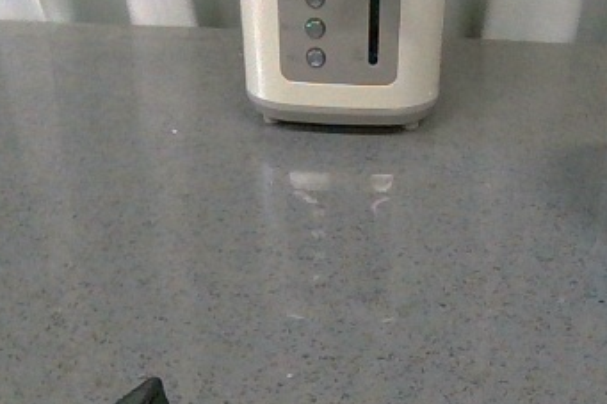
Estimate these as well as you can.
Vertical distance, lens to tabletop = 0.217 m
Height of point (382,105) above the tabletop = 0.032 m
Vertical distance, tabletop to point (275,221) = 0.000 m
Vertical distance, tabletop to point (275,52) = 0.069 m
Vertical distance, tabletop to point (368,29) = 0.088 m
